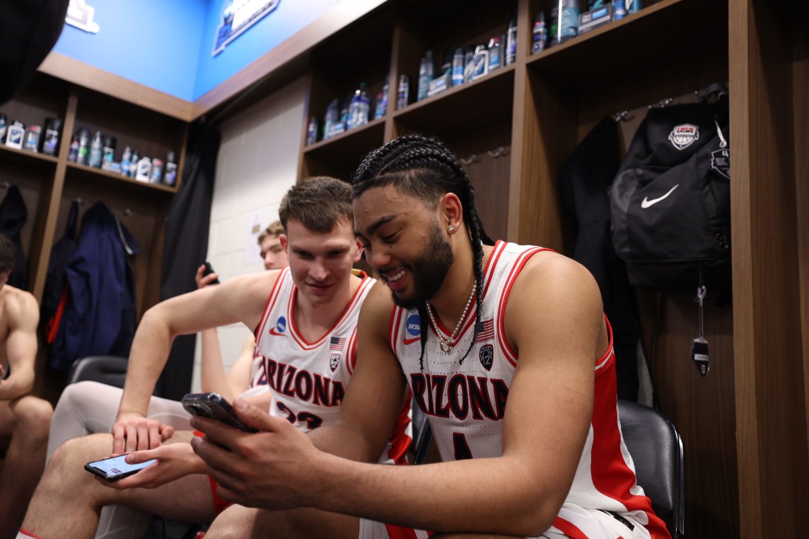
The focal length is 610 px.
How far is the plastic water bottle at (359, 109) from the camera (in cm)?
288.7
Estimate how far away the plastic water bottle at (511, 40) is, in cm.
228.7
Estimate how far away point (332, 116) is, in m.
3.088
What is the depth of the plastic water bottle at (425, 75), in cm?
263.7
